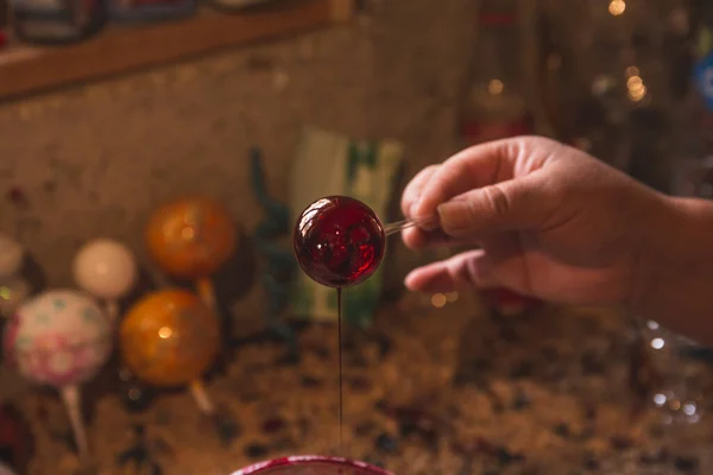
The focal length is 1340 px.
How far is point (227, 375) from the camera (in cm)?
99.5
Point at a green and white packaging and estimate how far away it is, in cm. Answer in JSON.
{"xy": [358, 183], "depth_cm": 102.8}
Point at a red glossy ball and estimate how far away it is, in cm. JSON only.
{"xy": [339, 241], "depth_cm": 63.0}
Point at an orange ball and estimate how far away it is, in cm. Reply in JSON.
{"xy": [169, 337], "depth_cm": 88.9}
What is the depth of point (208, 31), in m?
0.961
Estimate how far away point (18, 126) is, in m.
0.895
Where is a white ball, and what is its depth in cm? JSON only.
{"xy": [105, 268], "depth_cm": 89.7}
